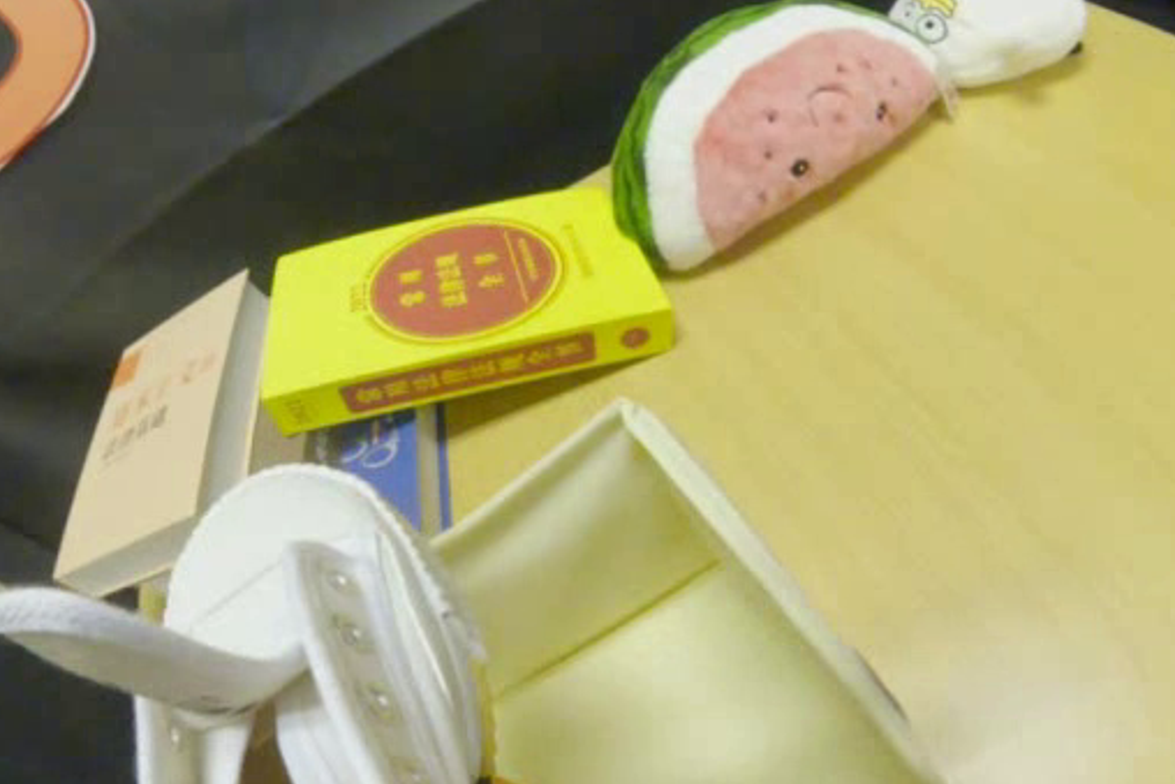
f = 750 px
Q: Taking the box at pixel column 503, row 294 as the fixed target, in which direction, right or left, must the small white plush toy travel within the frame?
(A) left
(B) right
A: A
Q: Which vertical direction in the frame gets the box at pixel column 503, row 294 over to the small white plush toy?
(A) down
(B) up
A: B
Q: Judging by the image, which way, down or up, should the box at pixel column 503, row 294 go to reach the watermelon slice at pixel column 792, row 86?
(A) down
(B) up
A: B
Q: which way does the small white plush toy need to move to get to the watermelon slice? left or right?
(A) left
(B) right
A: A
